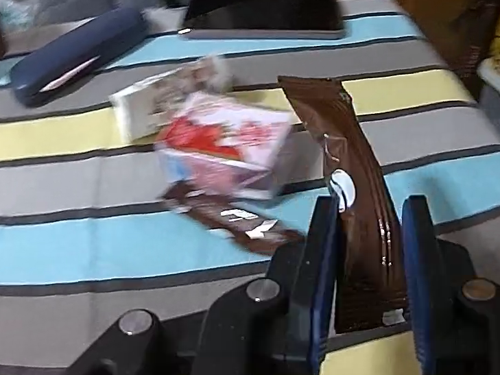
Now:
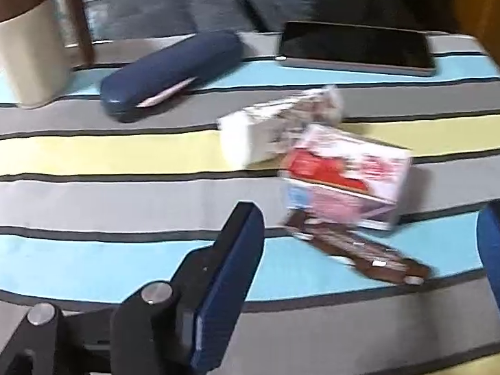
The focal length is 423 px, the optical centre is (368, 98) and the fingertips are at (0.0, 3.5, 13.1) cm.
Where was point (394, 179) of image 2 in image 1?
[271, 144]
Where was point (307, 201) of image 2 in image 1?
[187, 172]
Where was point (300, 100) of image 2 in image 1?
[183, 68]
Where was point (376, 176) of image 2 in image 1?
[252, 142]
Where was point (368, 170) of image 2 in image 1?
[246, 136]
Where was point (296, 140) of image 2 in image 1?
[177, 110]
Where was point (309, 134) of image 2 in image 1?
[189, 103]
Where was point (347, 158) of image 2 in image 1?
[225, 125]
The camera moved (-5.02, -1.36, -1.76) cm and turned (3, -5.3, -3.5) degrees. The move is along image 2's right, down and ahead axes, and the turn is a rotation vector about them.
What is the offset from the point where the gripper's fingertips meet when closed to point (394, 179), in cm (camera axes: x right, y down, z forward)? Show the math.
Match in image 1: (271, 144)
Lens distortion: small
With the camera's turn undone = (271, 144) rotated by (-3, 5.3, 3.5) degrees = (308, 161)
Shift in x = 308 − 394 = -86 px
Pixels from centre = 308 − 368 = -60 px
Depth = (focal length × move right − pixels from centre × move ahead) ÷ shift = (423 × (-5.02) − (-60) × (-1.76)) ÷ (-86) = (-2123.46 − 105.6) ÷ (-86) = -2229.06 ÷ (-86) = 25.9 cm
Right of the camera = (x − centre x) × depth ÷ focal length = (394 − 368) × 25.9 ÷ 423 = 1.6 cm
Down from the camera = (y − centre y) × depth ÷ focal length = (179 − 98) × 25.9 ÷ 423 = 5.0 cm
From the fingertips = (right, down, depth) − fingertips = (1.6, 5.0, 25.9) − (0.0, 3.5, 13.1) = (1.6, 1.5, 12.8) cm
Would the fingertips close on that exact spot? no
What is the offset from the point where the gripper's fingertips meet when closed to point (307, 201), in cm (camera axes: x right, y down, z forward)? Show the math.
Match in image 1: (187, 172)
Lens distortion: too large to triangulate
Depth by eye ≈ 25.4 cm
Right of the camera ≈ -3.8 cm
Down from the camera ≈ 6.3 cm
From the fingertips = (right, down, depth) − fingertips = (-3.8, 6.3, 25.4) − (0.0, 3.5, 13.1) = (-3.8, 2.8, 12.3) cm
Would the fingertips close on that exact spot? no
